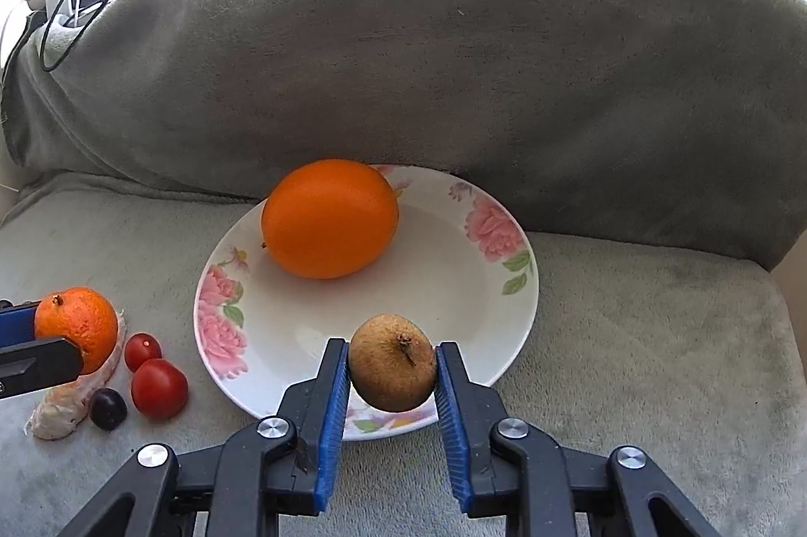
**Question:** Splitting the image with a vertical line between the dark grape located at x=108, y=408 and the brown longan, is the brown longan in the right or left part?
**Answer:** right

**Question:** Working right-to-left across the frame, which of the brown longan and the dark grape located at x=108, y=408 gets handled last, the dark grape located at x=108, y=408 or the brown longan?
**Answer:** the dark grape

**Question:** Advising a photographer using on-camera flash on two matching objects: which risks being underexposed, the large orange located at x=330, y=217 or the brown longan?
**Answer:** the large orange

